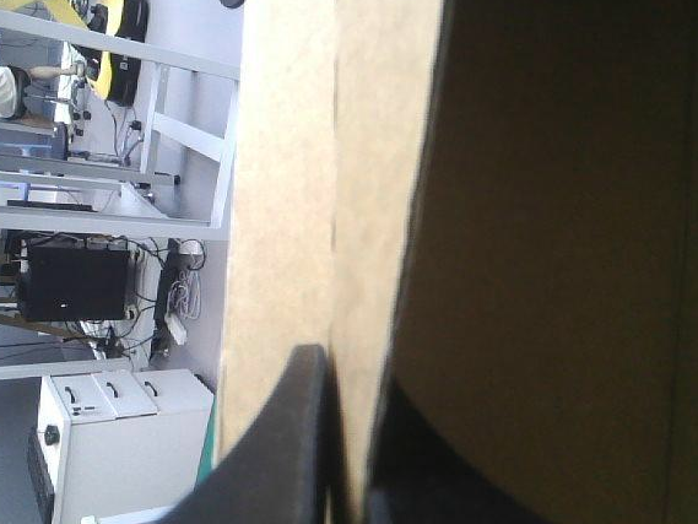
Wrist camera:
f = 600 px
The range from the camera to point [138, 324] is 325 centimeters.
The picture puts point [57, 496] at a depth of 214 centimeters.
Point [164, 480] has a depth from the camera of 238 centimeters.
